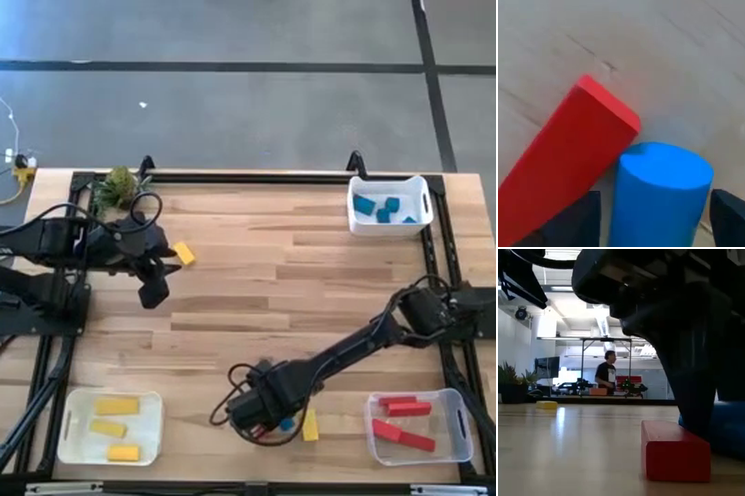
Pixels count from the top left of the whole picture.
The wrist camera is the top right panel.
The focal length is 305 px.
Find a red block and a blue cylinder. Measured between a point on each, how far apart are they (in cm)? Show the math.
Red block: pixel (549, 183), depth ~ 10.4 cm
Blue cylinder: pixel (651, 219), depth ~ 9.0 cm
Difference in the image plane ~ 3.5 cm
Depth difference = 10.4 - 9.0 = 1.4 cm
Straight-line distance = sqrt(difference in the image plane**2 + depth difference**2) = sqrt(3.5**2 + 1.4**2) = 3.8 cm
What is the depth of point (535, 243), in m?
0.07
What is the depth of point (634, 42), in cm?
9.6
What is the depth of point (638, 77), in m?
0.10
